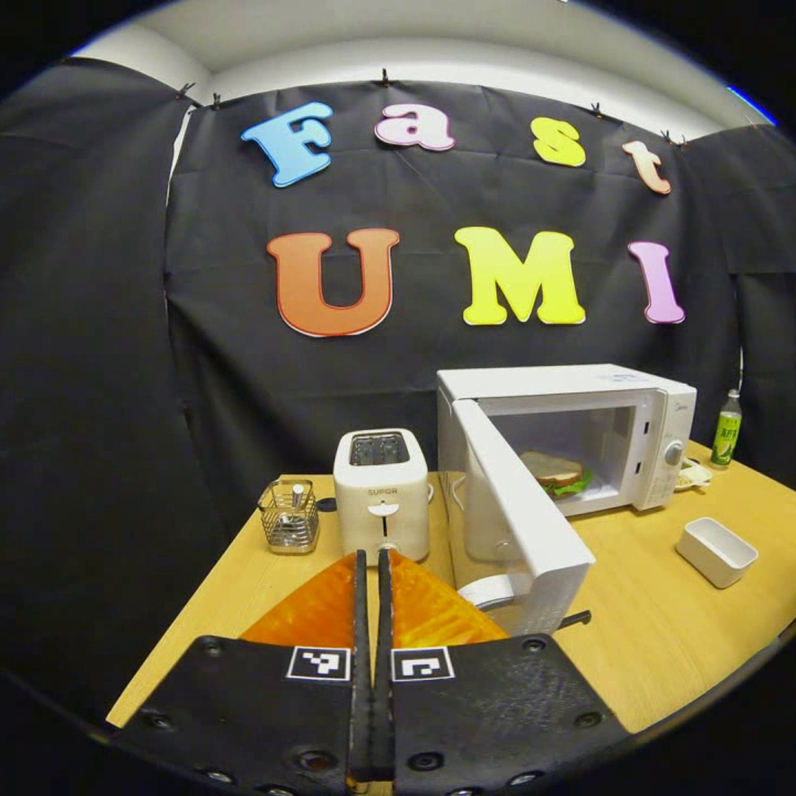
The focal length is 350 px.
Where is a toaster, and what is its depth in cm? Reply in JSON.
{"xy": [381, 493], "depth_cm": 40.3}
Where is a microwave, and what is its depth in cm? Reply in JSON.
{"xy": [609, 426], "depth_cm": 52.6}
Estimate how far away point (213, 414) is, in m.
0.77
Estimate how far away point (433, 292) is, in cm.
79.6
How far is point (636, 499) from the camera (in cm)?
47.6
